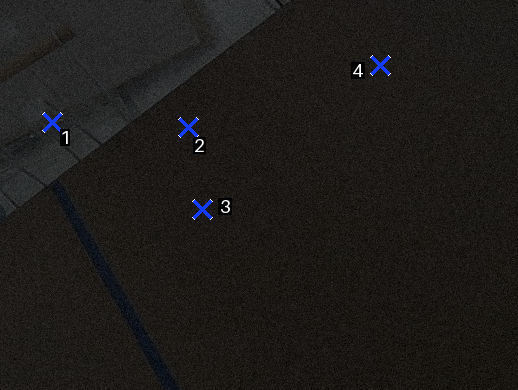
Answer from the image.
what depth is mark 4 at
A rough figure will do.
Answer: Mark 4 sits about 57 centimeters away.
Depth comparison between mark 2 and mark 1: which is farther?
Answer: Mark 1 is further away.
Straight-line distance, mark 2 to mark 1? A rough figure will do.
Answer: Close to 21 centimeters.
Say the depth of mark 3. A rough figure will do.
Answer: That's 56 centimeters.
